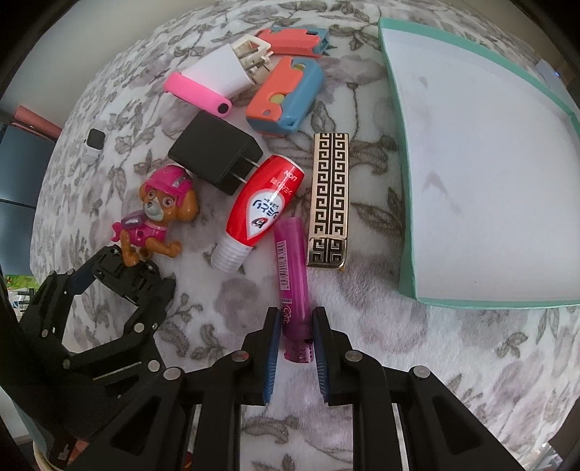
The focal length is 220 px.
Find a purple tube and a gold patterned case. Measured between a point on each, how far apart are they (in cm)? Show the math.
Purple tube: at (289, 233), depth ≈ 11.7 cm
Gold patterned case: at (329, 201), depth ≈ 11.3 cm
Offset in the image plane ≈ 2.6 cm
Depth offset = 11.7 − 11.3 = 0.4 cm
Total distance = √(offset in the image plane² + depth offset²) = √(2.6² + 0.4²) = 2.6 cm
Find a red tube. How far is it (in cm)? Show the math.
Location: (272, 185)
Opposite edges: (235, 201), (270, 226)
Size in the image = √((270 − 235)² + (226 − 201)²) = 43 px
Physical size ≈ 2.4 cm
Distance from the camera = focal length × physical size ÷ size in the image = 220 × 2.4 ÷ 43 = 12.3 cm
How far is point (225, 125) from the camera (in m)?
0.117
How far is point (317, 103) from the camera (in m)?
0.134
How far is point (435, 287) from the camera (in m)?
0.109
